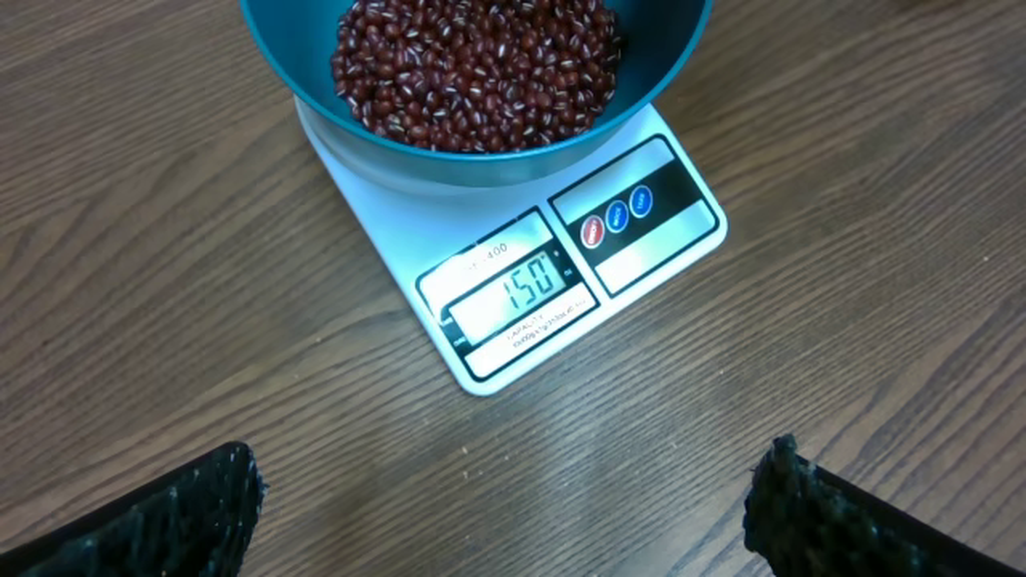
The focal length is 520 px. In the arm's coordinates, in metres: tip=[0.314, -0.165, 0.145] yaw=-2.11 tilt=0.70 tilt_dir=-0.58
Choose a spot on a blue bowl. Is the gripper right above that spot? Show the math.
Blue bowl: pixel (294, 26)
Spot straight below the gripper: (502, 441)
Error right in the picture ≈ -0.084 m
Error up in the picture ≈ 0.156 m
Picture right, in the arm's axes = (cos(yaw), sin(yaw)) = (cos(-2.11), sin(-2.11)) = (-0.513, -0.858)
Picture up, in the arm's axes = (-sin(yaw), cos(yaw)) = (0.858, -0.513)
Move = error right × picture right + error up × picture up = -0.084 × (-0.513, -0.858) + 0.156 × (0.858, -0.513) = (0.177, -0.008) m
Goal = tip + move = (0.314, -0.165) + (0.177, -0.008) = (0.491, -0.173) m
Length of the move = √(0.177² + (-0.008)²) = 0.177 m
Lined up (within 0.02 m)? 0.177 ≥ 0.02, so no
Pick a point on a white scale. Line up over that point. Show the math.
White scale: pixel (521, 262)
Spot straight below the gripper: (502, 441)
Error right in the picture ≈ 0.007 m
Error up in the picture ≈ 0.081 m
Picture right, in the arm's axes = (cos(yaw), sin(yaw)) = (cos(-2.11), sin(-2.11)) = (-0.513, -0.858)
Picture up, in the arm's axes = (-sin(yaw), cos(yaw)) = (0.858, -0.513)
Move = error right × picture right + error up × picture up = 0.007 × (-0.513, -0.858) + 0.081 × (0.858, -0.513) = (0.066, -0.048) m
Goal = tip + move = (0.314, -0.165) + (0.066, -0.048) = (0.380, -0.213) m
Length of the move = √(0.066² + (-0.048)²) = 0.082 m
Lined up before the move (within 0.02 m)? 0.082 ≥ 0.02, so no
